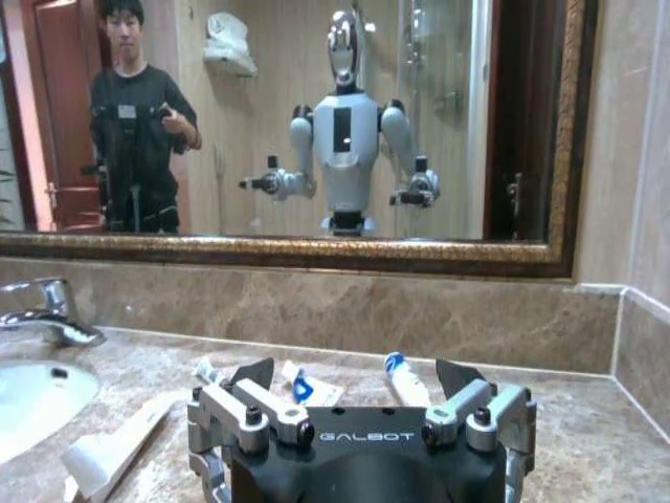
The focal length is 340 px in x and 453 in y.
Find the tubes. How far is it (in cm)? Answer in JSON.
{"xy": [403, 380], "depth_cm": 54.1}
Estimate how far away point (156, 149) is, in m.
1.704
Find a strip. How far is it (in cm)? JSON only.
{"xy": [114, 450], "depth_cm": 42.8}
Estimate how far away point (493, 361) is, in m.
0.621
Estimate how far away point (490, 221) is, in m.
1.565
